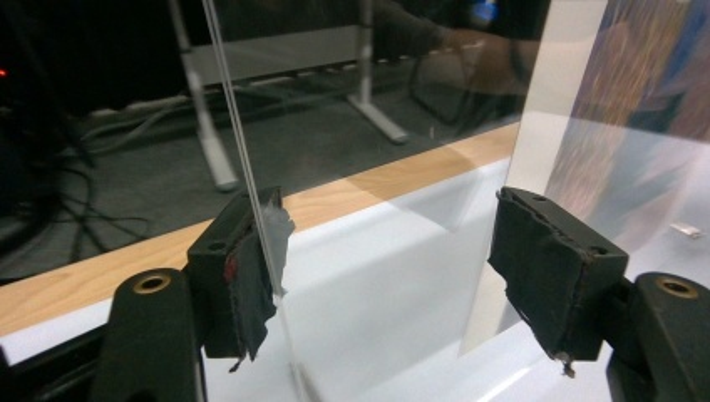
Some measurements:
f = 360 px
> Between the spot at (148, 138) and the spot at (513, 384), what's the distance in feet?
5.9 feet
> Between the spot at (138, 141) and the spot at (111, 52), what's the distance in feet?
1.4 feet
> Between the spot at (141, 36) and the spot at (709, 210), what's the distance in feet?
6.5 feet
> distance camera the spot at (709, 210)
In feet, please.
1.1 feet
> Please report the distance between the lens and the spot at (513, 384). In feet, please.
0.7 feet
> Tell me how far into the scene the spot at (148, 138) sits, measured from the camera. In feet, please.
5.3 feet
